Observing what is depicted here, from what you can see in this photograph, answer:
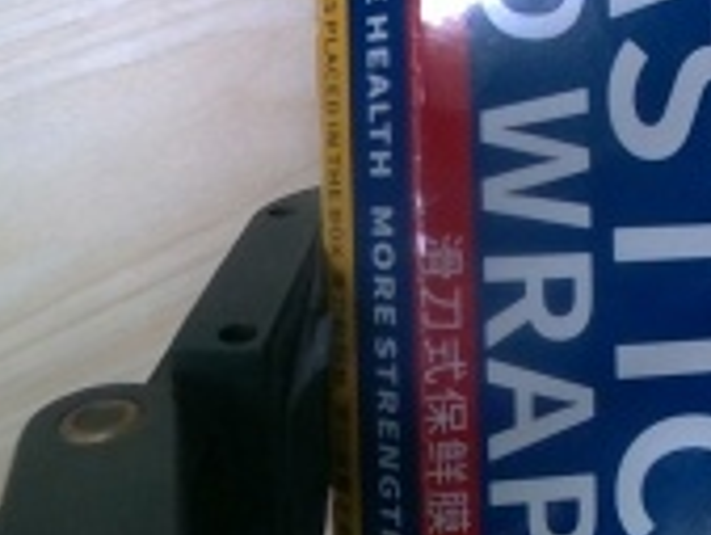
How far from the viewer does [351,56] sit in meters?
0.083

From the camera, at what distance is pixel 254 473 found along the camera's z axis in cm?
7.7

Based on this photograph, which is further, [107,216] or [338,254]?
[107,216]

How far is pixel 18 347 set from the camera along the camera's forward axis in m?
0.197

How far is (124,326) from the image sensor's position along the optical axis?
19.7cm

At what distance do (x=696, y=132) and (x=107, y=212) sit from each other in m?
0.137

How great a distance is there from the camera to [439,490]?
8.2 cm

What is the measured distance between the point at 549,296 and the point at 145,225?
127 mm

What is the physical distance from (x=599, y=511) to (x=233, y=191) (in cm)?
12.5

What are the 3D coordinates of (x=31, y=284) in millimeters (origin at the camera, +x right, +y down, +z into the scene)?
(-64, 3, 194)

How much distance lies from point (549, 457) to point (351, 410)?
0.019 m

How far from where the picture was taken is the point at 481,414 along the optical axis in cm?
8.2

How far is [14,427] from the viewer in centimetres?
20.0

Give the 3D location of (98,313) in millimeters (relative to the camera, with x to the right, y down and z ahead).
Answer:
(-52, 9, 196)

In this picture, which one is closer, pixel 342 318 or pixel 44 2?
pixel 342 318

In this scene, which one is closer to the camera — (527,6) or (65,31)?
(527,6)

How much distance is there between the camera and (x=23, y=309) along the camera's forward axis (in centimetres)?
19.5

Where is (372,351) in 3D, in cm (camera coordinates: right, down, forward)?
(0.2, 0.7, 8.4)

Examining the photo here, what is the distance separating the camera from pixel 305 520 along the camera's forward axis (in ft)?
0.270
